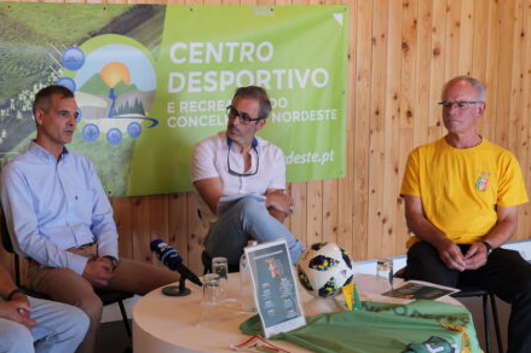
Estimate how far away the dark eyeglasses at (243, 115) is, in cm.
416.9
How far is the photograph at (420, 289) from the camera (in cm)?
350.7
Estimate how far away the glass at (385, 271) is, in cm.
357.1
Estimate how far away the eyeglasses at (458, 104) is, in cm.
374.0
